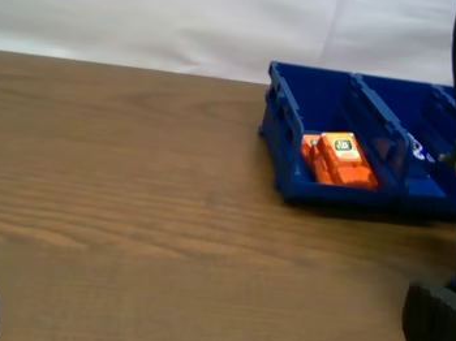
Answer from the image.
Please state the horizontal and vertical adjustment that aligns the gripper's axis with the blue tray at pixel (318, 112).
Move 124 millimetres right and 114 millimetres down.
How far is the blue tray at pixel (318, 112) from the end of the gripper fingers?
438 millimetres from the fingertips.
